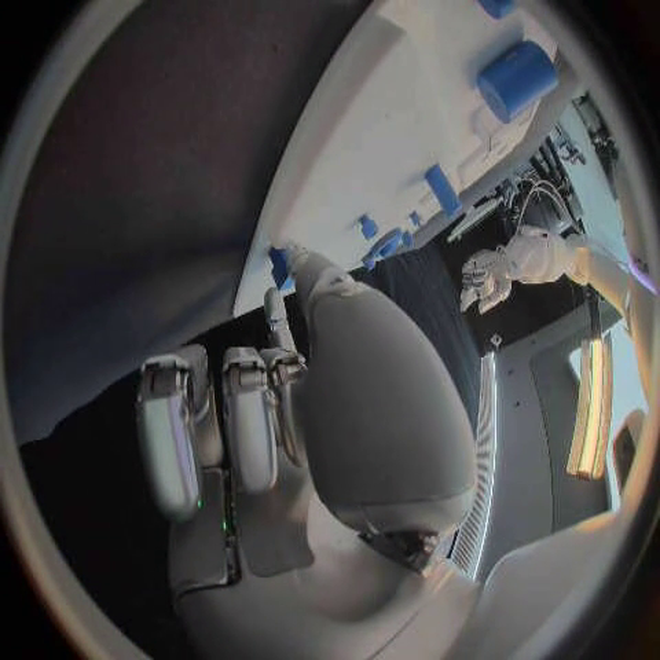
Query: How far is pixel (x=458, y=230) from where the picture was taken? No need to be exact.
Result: roughly 130 cm
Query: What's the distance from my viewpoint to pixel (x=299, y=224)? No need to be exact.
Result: roughly 11 cm
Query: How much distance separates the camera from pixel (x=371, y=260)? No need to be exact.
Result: roughly 31 cm
